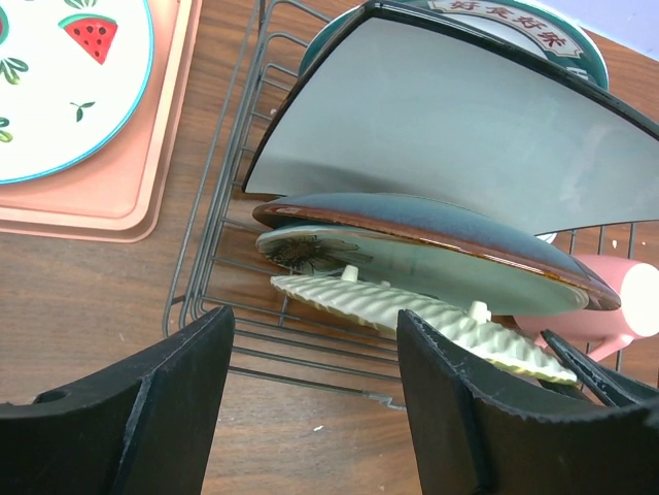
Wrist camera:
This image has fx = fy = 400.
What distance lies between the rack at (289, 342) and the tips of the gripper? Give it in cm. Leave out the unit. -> 19.7
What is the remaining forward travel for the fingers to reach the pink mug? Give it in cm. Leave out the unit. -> 10.7
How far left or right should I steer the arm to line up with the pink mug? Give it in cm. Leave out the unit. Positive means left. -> -23.9
